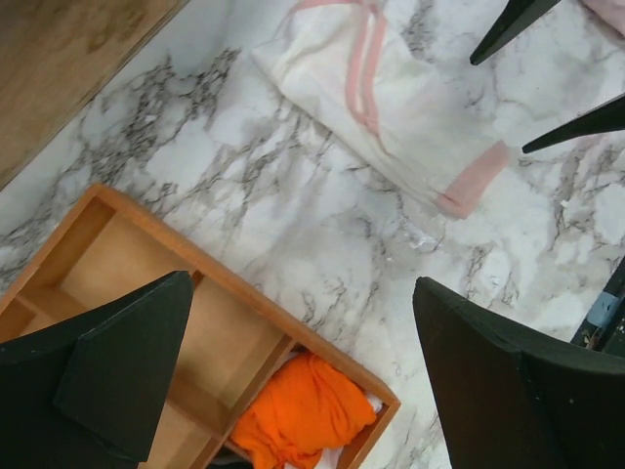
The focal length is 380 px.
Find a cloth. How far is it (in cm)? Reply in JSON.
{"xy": [309, 409], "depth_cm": 26.3}
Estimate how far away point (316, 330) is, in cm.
31.2
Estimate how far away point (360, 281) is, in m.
0.316
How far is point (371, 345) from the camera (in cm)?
31.5
